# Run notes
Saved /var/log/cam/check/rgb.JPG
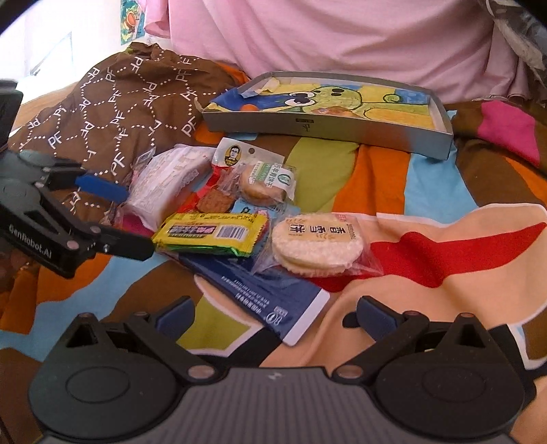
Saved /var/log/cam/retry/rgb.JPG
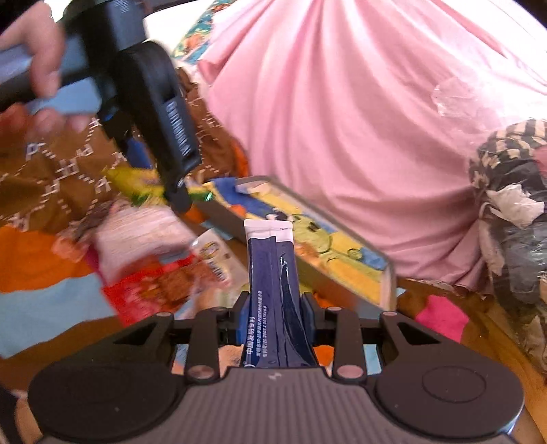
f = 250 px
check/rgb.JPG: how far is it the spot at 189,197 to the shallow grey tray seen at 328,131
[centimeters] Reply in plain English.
Straight-line distance, the spot at 189,197 to the shallow grey tray seen at 328,131: 18.5 cm.
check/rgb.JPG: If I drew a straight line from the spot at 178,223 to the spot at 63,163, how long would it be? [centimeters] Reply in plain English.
The distance separating the spot at 178,223 and the spot at 63,163 is roughly 13.9 cm.
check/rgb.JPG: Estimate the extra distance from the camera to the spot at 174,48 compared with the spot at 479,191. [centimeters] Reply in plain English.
The offset in depth of the spot at 174,48 relative to the spot at 479,191 is 28.4 cm.
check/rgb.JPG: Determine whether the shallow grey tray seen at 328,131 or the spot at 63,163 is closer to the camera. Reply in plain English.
From the camera's viewpoint, the closer of the shallow grey tray seen at 328,131 and the spot at 63,163 is the spot at 63,163.
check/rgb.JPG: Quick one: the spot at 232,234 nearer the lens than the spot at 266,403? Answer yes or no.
No.
